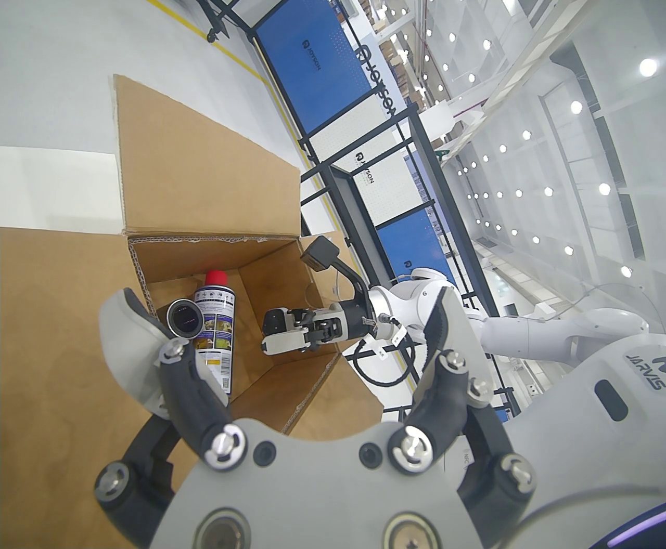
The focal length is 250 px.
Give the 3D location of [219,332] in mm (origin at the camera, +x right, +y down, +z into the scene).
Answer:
(-136, 75, 341)

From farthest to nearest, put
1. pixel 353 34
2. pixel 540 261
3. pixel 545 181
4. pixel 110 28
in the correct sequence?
pixel 540 261 > pixel 545 181 > pixel 353 34 > pixel 110 28

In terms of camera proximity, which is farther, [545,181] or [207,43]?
[545,181]

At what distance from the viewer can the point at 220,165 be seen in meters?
0.270

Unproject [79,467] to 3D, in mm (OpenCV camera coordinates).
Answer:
(-116, 92, 108)

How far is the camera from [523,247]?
528.3 centimetres

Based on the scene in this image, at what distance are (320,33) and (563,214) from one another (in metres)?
4.851

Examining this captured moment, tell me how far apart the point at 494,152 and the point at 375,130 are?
18.995 ft

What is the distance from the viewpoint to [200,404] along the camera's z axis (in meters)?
0.064

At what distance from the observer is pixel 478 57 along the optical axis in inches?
156.32

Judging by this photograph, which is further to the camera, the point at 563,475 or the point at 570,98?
the point at 570,98

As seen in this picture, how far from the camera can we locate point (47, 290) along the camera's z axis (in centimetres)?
12.2

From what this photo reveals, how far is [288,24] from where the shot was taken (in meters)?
2.701

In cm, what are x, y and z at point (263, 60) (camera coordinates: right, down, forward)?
(-67.7, -268.0, 292.5)

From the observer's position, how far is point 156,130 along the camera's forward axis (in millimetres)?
201

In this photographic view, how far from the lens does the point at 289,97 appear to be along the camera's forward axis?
2.930 metres

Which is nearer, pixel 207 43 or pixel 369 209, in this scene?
pixel 207 43

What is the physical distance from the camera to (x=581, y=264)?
4.168 m

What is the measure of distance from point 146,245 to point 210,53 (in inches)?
105.51

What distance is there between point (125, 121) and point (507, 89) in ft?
18.441

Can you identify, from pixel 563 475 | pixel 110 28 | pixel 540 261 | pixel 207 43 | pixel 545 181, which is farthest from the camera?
pixel 540 261

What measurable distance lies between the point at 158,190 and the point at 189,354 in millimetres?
191

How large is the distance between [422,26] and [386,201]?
3783mm
